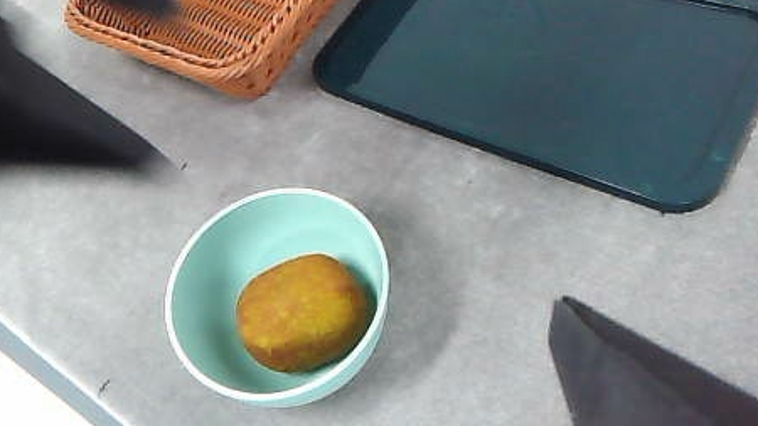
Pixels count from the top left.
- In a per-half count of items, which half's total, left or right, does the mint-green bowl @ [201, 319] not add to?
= right
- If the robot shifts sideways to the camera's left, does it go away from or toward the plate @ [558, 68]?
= away from
